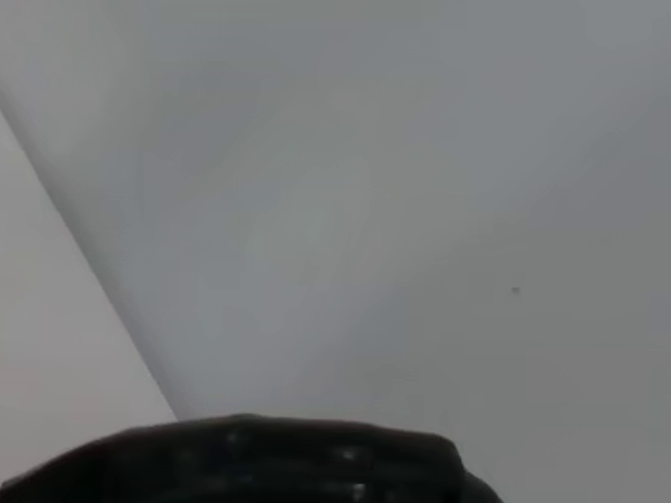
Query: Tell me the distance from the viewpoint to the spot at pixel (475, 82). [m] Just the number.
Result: 0.481
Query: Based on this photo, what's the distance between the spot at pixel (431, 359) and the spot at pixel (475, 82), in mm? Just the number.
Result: 116
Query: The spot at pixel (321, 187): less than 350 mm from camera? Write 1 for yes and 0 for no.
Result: 0
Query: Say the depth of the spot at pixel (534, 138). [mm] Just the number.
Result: 463
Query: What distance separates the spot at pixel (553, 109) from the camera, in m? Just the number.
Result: 0.461
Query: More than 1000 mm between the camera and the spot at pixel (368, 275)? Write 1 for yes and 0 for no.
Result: 0
